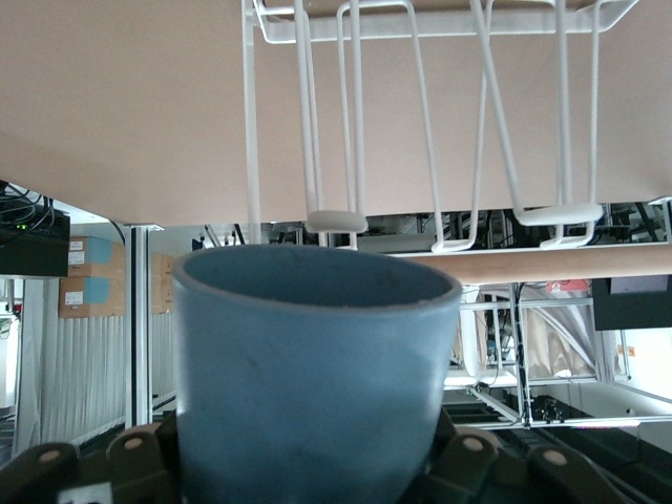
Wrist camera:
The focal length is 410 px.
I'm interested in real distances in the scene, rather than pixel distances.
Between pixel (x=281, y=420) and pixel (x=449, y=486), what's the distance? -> Pixel (x=281, y=420) and pixel (x=449, y=486) are 3.9 cm apart.
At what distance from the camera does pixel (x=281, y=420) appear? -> The camera is separated from pixel (x=281, y=420) by 8.0 cm.
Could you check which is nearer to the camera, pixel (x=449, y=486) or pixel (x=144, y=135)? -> Comparing pixel (x=449, y=486) with pixel (x=144, y=135), the nearer to the camera is pixel (x=449, y=486).
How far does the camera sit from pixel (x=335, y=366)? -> Pixel (x=335, y=366) lies at roughly 7.7 cm from the camera.
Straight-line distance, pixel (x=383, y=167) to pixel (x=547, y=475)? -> The 3D distance between pixel (x=383, y=167) and pixel (x=547, y=475) comes to 50.1 cm.
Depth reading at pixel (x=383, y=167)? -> In this image, the depth of pixel (x=383, y=167) is roughly 56.5 cm.
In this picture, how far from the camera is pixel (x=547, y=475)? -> The estimated depth of pixel (x=547, y=475) from the camera is 9.6 cm.
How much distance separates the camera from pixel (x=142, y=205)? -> Looking through the camera, pixel (x=142, y=205) is about 69.3 cm away.
